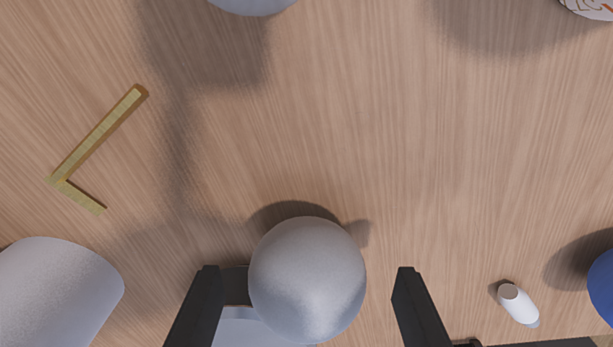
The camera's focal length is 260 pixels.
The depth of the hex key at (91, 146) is 5 inches.
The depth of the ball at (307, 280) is 4 inches.
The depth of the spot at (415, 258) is 6 inches.
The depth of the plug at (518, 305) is 6 inches.
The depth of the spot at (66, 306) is 6 inches.
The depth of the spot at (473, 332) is 8 inches.
